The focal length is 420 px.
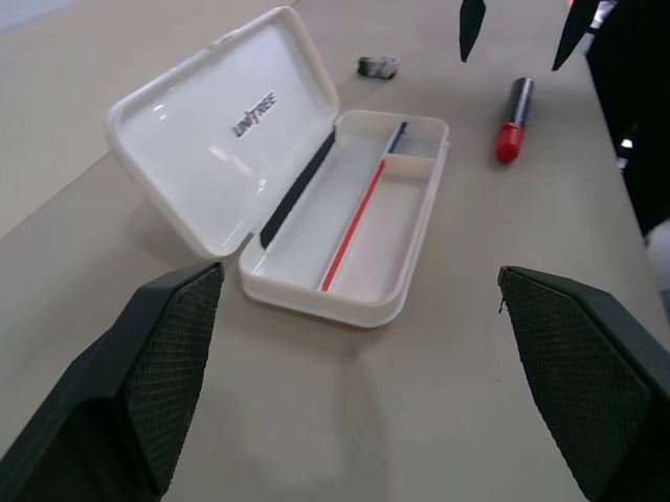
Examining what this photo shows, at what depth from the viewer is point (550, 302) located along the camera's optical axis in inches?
3.19

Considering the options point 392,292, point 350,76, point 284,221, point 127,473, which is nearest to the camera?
point 127,473

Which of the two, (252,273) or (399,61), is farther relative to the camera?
(399,61)

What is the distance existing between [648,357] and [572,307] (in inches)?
0.57

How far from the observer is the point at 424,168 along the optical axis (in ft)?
0.980

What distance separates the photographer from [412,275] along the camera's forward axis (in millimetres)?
235

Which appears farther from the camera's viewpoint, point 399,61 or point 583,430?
point 399,61

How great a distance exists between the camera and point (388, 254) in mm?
247

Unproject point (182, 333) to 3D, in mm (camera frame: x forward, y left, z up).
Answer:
(76, 28, -15)

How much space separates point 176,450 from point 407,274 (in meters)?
0.170

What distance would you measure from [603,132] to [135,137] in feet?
1.177

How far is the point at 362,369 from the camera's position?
19.9 cm

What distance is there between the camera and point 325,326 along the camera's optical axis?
0.218 metres

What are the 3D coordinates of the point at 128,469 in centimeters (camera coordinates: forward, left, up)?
(6.2, 3.1, -3.3)

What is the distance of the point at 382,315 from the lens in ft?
0.686

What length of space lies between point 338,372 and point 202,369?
0.397 ft

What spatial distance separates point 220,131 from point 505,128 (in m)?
0.217

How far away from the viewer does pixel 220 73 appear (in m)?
0.237

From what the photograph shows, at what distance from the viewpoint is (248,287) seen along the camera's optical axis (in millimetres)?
226

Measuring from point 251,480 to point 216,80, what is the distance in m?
0.205

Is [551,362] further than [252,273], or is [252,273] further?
[252,273]

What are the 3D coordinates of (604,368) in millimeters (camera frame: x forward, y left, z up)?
(65, -43, -18)

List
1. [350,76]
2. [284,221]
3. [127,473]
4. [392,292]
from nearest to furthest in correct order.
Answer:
[127,473] → [392,292] → [284,221] → [350,76]
